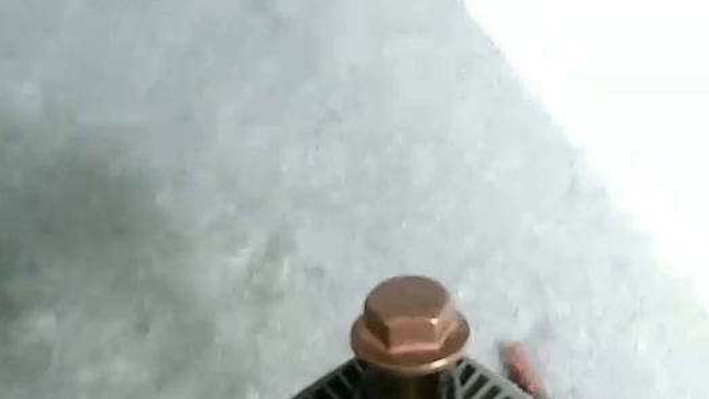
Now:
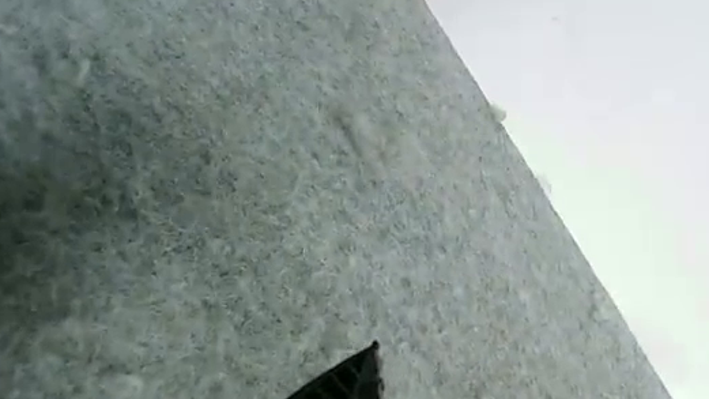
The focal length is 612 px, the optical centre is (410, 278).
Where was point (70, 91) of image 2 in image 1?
out of view
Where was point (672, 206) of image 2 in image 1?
[644, 52]
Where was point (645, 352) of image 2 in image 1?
[635, 216]
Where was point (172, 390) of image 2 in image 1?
[92, 331]
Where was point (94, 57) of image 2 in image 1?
out of view
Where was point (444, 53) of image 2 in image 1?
out of view
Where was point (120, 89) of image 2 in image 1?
out of view
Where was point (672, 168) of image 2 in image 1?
[638, 8]
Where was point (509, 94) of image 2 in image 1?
out of view
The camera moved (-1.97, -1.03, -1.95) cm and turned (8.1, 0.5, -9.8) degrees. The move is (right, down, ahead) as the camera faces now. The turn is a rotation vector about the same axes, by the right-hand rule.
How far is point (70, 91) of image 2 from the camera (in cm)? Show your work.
Match in image 1: out of view, so can't triangulate
Depth by eye ≈ 19.1 cm
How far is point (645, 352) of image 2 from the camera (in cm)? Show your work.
Match in image 1: (635, 216)
Lens distortion: small
Corrected for the turn = (635, 216) rotated by (-8.1, -0.5, 9.8) degrees = (629, 341)
Parallax in x = 629 − 645 = -16 px
Pixels from centre = 629 − 410 = 219 px
Depth = (focal length × move right − pixels from centre × move ahead) ÷ parallax = (612 × (-1.97) − 219 × (-1.95)) ÷ (-16) = (-1205.64 − (-427.05)) ÷ (-16) = -778.59 ÷ (-16) = 48.7 cm
